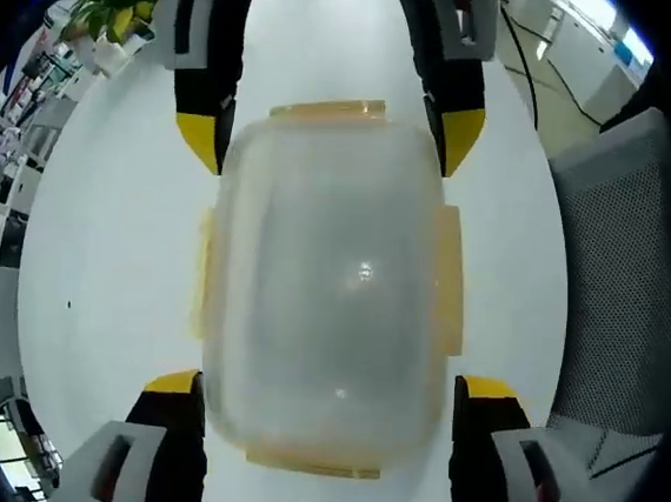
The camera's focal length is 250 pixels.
which is nearer, point (378, 65) or point (306, 319)
Reply in plain English.
Answer:
Point (306, 319) is the nearer one.
Point (158, 229) — depth, in cm? Reply in plain English.
Answer:
Approximately 19.5cm.
Okay, point (291, 91) versus point (536, 206): which one's closer to the camera? Reply in plain English.
Answer:
Closer: point (536, 206)
Judging from the image, how far is point (378, 65) from point (291, 91), in cm? Reply in plain English.
Answer:
Just about 9.8cm.
